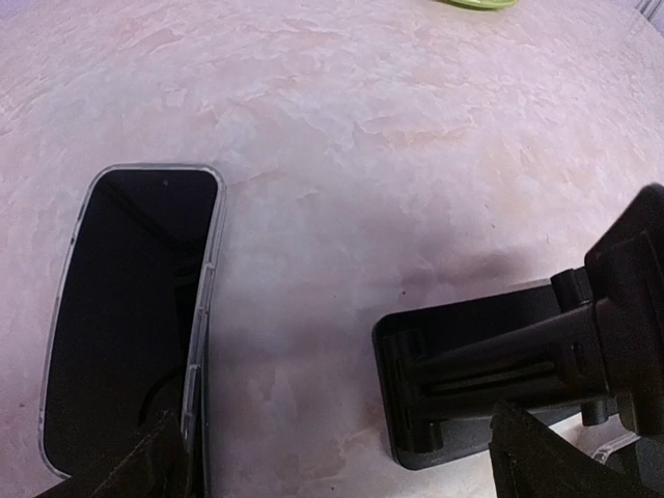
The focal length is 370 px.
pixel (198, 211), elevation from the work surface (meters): 0.023
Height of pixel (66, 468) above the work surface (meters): 0.019
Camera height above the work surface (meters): 0.161
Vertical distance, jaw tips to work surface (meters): 0.055
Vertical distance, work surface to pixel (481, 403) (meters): 0.046
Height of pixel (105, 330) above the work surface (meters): 0.021
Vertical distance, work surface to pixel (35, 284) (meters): 0.000
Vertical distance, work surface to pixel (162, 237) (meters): 0.022
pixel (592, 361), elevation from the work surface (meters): 0.081
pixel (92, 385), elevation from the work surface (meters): 0.020
